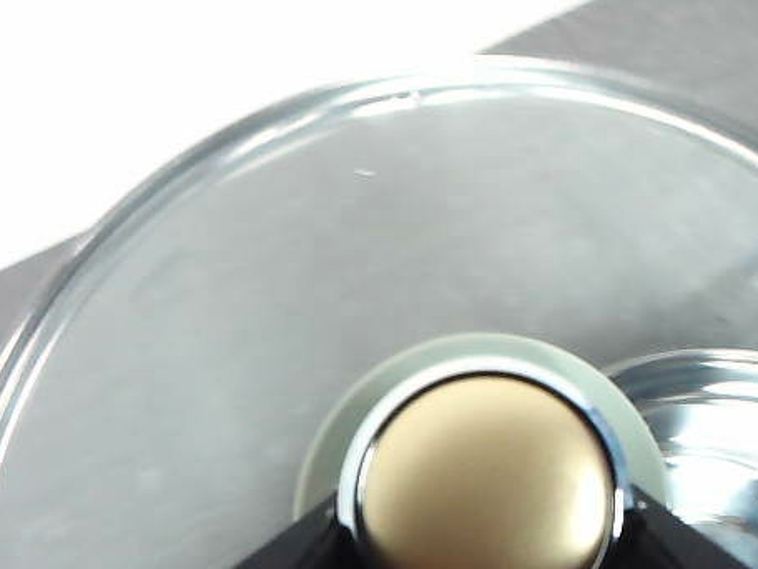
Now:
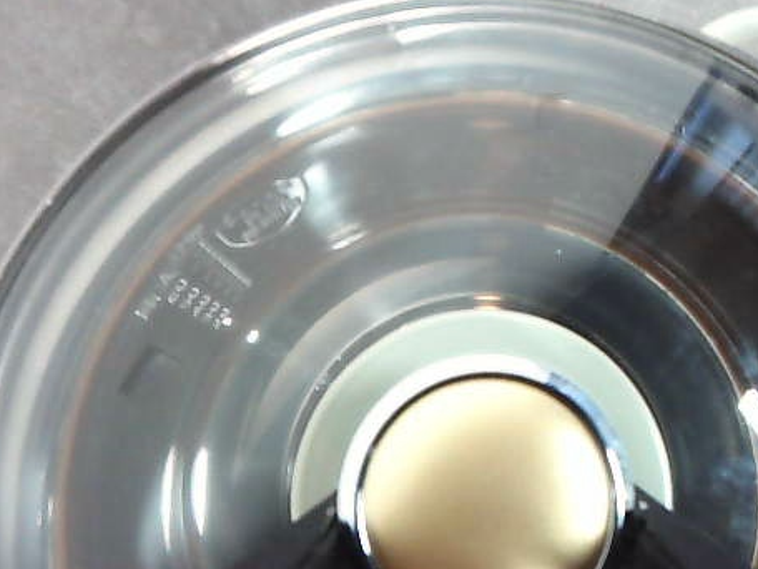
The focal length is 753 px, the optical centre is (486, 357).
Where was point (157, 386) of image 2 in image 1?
hidden
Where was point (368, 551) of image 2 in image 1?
moved
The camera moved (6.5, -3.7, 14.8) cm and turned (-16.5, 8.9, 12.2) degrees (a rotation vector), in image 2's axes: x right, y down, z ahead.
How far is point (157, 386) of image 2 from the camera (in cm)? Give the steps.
Same point in image 1: hidden, so can't triangulate
Depth ≈ 15.9 cm
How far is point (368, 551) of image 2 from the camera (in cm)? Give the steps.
Same point in image 1: it moved, so can't triangulate
Depth ≈ 10.6 cm
